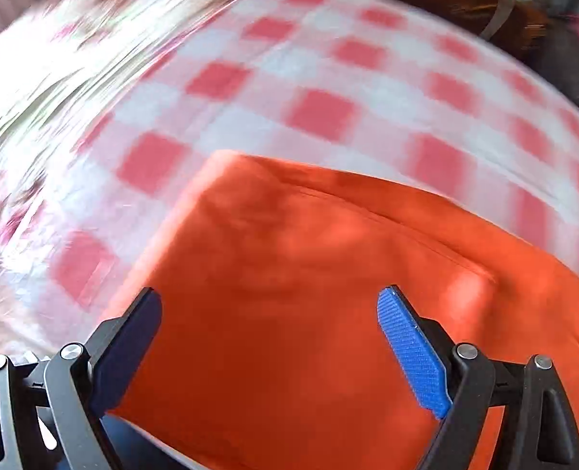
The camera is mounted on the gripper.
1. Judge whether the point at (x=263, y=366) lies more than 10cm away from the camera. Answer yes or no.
Yes
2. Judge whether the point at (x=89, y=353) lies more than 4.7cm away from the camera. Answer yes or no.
Yes
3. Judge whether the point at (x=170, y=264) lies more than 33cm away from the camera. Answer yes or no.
No
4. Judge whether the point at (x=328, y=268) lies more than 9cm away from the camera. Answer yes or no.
Yes
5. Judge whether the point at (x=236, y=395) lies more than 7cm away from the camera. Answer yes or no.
Yes
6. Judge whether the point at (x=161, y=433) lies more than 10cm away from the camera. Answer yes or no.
Yes
